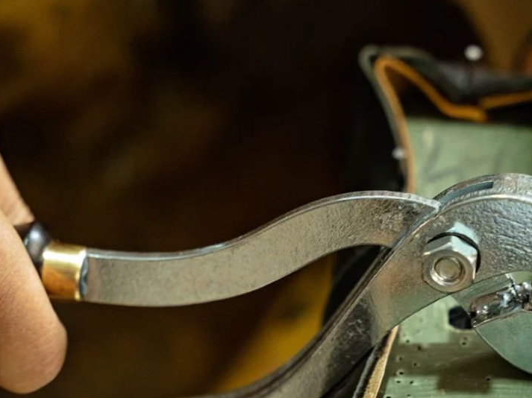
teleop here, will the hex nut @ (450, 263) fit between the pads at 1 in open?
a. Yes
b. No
a

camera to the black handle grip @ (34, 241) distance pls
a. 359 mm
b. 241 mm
a

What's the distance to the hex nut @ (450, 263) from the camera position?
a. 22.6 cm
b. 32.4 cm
b

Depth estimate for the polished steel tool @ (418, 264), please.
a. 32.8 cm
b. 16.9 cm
a

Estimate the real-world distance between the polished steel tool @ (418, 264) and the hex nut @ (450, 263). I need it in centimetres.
0.8 cm

